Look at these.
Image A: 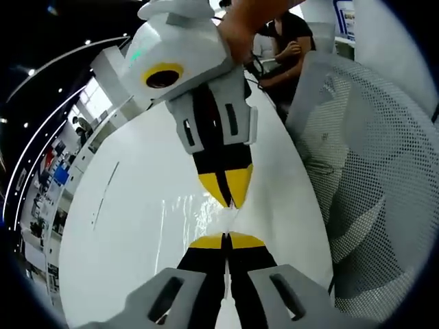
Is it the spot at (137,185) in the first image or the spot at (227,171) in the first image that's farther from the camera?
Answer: the spot at (137,185) in the first image
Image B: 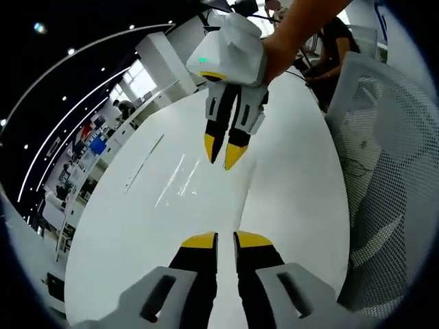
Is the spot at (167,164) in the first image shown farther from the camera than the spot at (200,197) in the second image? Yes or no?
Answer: yes
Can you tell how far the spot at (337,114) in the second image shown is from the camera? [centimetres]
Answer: 22.4 cm
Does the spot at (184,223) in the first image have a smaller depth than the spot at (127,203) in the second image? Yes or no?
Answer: yes
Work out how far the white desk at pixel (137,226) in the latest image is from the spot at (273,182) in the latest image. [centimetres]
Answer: 31.6 cm
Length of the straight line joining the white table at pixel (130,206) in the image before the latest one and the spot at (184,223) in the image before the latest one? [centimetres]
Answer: 17.5 cm
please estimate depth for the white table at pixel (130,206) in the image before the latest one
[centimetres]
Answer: 28.8 cm
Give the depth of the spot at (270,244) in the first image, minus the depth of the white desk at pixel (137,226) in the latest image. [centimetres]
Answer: -12.4 cm
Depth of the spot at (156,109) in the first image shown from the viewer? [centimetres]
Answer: 68.8 cm
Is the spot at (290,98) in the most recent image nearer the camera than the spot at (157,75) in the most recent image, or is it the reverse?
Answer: the spot at (290,98) in the most recent image
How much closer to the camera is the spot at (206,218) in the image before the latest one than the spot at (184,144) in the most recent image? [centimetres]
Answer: 21.6 cm
